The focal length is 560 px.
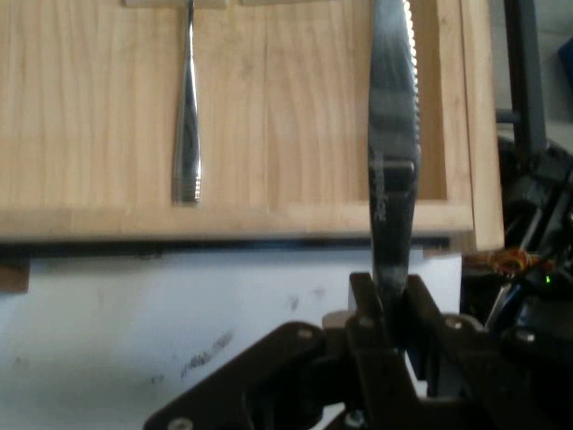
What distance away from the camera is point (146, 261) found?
0.42 meters

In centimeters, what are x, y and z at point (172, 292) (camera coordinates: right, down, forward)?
(-8.4, 5.7, 41.6)

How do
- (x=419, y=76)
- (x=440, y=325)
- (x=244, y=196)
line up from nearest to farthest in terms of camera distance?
(x=440, y=325)
(x=419, y=76)
(x=244, y=196)

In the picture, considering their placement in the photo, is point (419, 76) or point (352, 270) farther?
point (352, 270)

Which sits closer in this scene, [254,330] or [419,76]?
[419,76]

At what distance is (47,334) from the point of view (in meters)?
0.41

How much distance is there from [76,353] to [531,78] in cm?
37.8

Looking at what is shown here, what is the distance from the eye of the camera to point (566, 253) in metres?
0.67

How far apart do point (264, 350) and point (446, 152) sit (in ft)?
0.80

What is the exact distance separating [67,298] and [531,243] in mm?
525

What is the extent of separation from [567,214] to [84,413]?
1.875 ft

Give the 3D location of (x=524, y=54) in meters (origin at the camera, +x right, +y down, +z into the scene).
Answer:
(0.170, -0.115, 0.406)

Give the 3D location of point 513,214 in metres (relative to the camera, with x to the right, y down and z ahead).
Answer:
(0.280, -0.001, 0.702)

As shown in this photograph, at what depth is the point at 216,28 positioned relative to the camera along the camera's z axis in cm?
43.0

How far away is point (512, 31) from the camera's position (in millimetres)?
413

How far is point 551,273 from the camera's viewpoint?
2.170 ft

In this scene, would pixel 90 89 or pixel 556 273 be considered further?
pixel 556 273

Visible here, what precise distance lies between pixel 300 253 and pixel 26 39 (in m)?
0.26

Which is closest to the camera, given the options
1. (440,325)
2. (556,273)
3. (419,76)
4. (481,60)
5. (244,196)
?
(440,325)

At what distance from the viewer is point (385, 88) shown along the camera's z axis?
0.15 metres

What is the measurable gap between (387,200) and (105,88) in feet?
1.03

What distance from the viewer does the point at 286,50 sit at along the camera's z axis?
0.43 metres

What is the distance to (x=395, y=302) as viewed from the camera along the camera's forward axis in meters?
0.17
